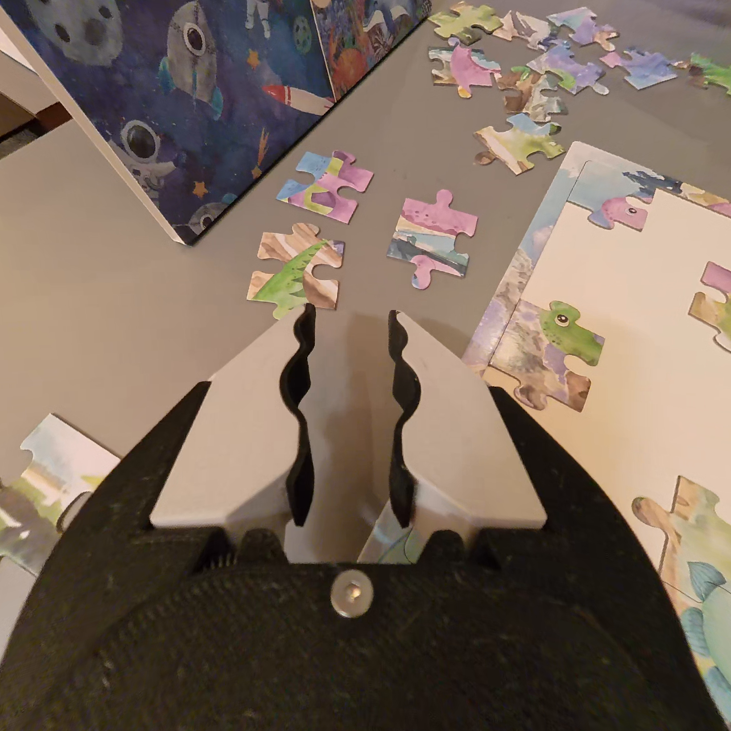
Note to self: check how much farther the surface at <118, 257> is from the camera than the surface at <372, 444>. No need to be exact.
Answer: 25 mm
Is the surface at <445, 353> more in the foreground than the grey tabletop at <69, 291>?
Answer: Yes
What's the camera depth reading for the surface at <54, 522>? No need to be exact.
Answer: 143 mm
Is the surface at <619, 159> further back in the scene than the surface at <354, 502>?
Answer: Yes
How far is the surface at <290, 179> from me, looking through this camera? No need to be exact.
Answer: 216 mm
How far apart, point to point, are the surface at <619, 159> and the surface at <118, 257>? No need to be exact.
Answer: 322 mm
